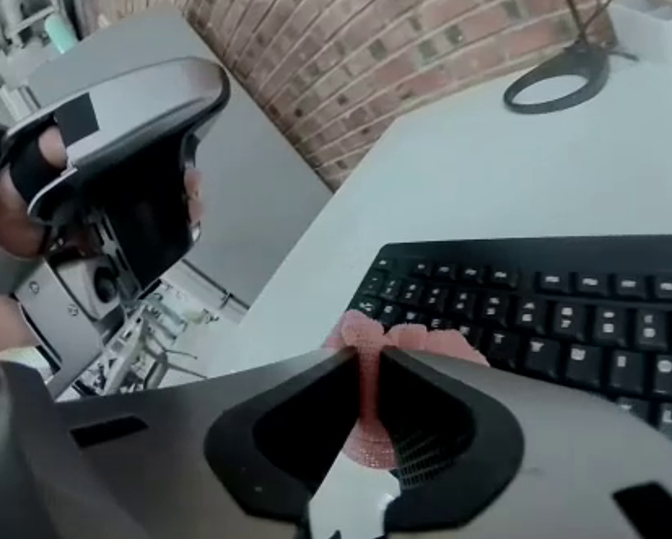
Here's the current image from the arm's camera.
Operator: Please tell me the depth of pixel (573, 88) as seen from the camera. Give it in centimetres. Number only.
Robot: 17.2
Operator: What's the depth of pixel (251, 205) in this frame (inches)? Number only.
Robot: 28.1
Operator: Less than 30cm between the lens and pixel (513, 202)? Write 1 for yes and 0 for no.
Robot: 1
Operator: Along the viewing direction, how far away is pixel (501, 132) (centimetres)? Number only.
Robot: 22.6
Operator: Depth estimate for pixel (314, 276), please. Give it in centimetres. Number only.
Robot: 31.0
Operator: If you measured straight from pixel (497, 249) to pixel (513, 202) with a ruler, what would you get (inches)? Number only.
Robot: 2.9
